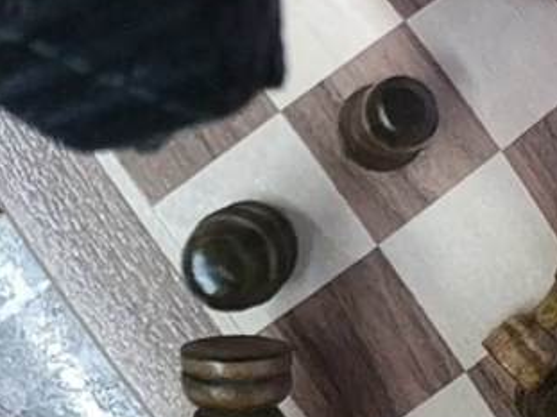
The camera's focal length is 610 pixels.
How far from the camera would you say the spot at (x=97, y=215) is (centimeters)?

Approximately 11.4 centimeters

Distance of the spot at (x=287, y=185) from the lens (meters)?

Approximately 0.113 meters

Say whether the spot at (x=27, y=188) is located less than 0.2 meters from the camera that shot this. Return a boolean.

True

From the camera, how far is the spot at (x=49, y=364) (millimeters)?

Approximately 139 millimeters

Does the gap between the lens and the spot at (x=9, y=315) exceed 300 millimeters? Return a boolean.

False

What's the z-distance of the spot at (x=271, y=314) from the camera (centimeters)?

Approximately 11.3 centimeters

